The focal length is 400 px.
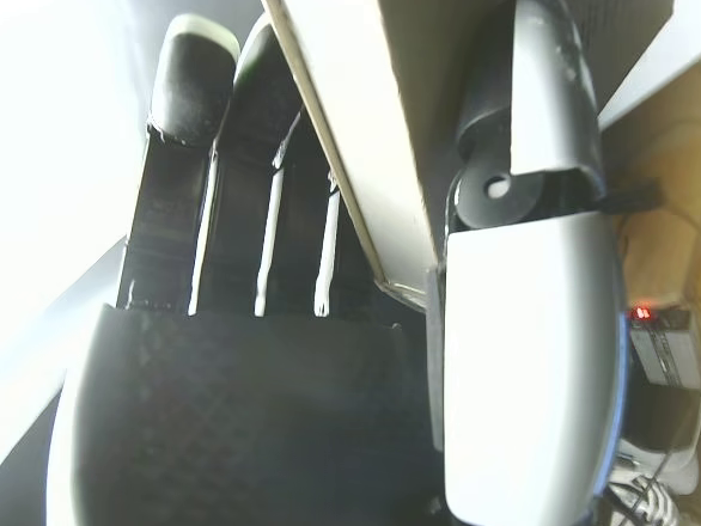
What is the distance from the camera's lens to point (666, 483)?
0.896 meters

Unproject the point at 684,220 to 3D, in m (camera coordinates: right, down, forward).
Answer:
(0.653, -0.084, 0.760)

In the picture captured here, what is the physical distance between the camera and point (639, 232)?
2.663 ft

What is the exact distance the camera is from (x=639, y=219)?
2.737 ft

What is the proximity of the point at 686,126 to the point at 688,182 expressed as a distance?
150mm

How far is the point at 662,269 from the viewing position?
0.725 meters

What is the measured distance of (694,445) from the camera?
0.824m

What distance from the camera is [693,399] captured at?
2.461 feet

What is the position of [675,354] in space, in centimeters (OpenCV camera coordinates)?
(60.2, 16.8, 70.0)

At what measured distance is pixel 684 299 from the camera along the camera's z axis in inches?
26.68

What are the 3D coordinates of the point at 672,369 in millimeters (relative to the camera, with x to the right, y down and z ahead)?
(627, 206, 732)

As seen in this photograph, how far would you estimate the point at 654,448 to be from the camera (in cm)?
85.1

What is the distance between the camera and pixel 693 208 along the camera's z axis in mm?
765

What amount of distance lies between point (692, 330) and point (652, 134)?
0.504 meters
